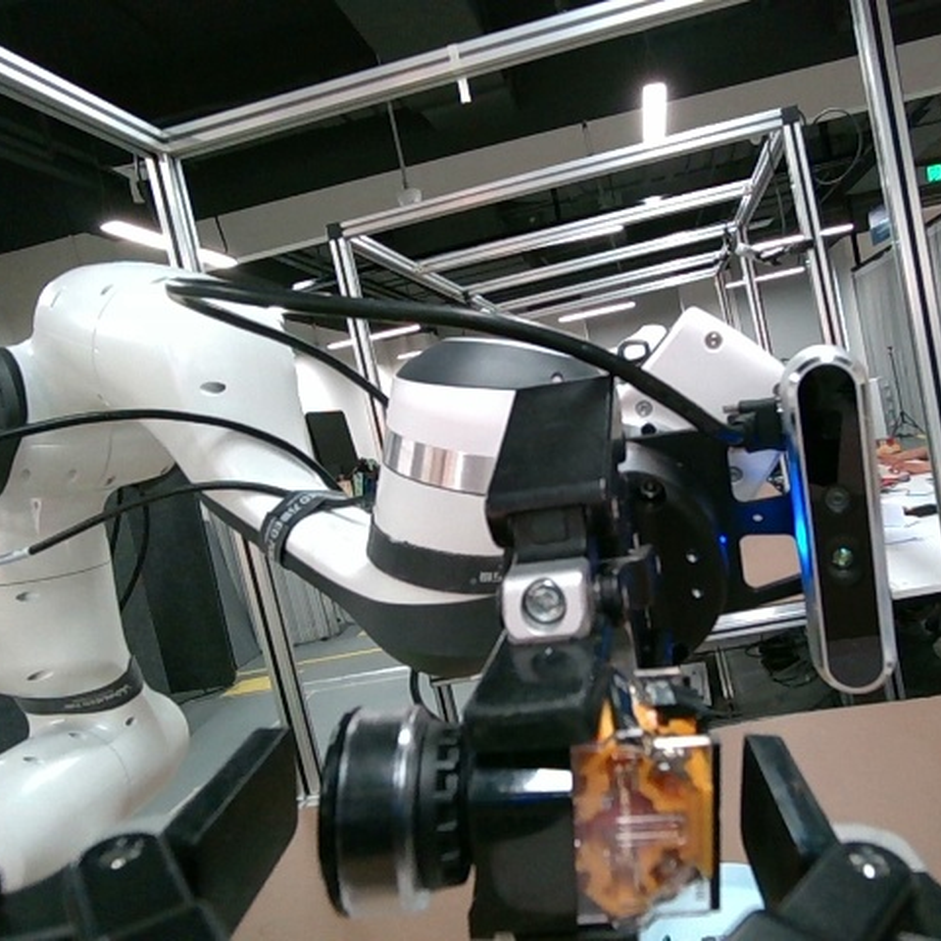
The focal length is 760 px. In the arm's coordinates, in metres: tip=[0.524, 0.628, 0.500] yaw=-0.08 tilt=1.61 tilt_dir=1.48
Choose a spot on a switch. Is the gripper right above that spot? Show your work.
Switch: at (643, 826)
Where the gripper would land: (525, 749)
Error right in the picture ≈ 0.022 m
Error up in the picture ≈ -0.013 m
Picture right, in the arm's axes = (cos(yaw), sin(yaw)) = (cos(-0.08), sin(-0.08)) = (0.997, -0.080)
Picture up, in the arm's axes = (-sin(yaw), cos(yaw)) = (0.080, 0.997)
Move = error right · picture right + error up · picture up = 0.022 · (0.997, -0.080) + (-0.013) · (0.080, 0.997) = (0.021, -0.015) m
Target = tip + move = (0.524, 0.628) + (0.021, -0.015) = (0.545, 0.613) m
Length of the move = √(0.021² + (-0.015)²) = 0.026 m
Lined up (within 0.02 m)? 0.026 ≥ 0.02, so no
